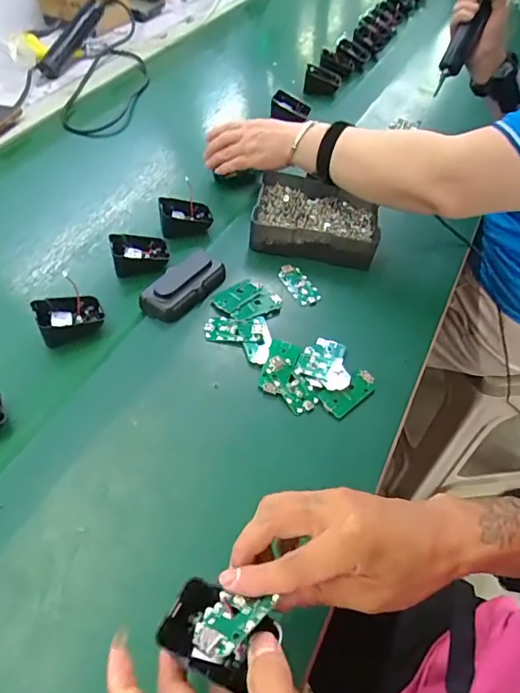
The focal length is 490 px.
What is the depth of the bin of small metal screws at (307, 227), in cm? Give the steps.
Edge pixels: (252, 209), (380, 232)
Actual span ≈ 17.1 cm
Apparent span = √((380 − 252)² + (232 − 209)²) = 130 px
Depth = focal length × actual span / apparent span = 490 × 17.1 / 130 = 64.5 cm
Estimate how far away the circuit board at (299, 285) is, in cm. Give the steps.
Edge pixels: (281, 266), (315, 304)
Actual span ≈ 6.2 cm
Apparent span = √((315 − 281)² + (304 − 266)²) = 51 px
Depth = focal length × actual span / apparent span = 490 × 6.2 / 51 = 59.6 cm
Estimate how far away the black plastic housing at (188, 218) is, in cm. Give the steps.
Edge pixels: (159, 217), (212, 217)
Actual span ≈ 7.1 cm
Apparent span = 212 − 159 = 53 px
Depth = focal length × actual span / apparent span = 490 × 7.1 / 53 = 65.6 cm
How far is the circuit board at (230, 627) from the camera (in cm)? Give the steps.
Edge pixels: (191, 656), (278, 596)
Actual span ≈ 5.9 cm
Apparent span = √((278 − 191)² + (656 − 596)²) = 106 px
Depth = focal length × actual span / apparent span = 490 × 5.9 / 106 = 27.3 cm
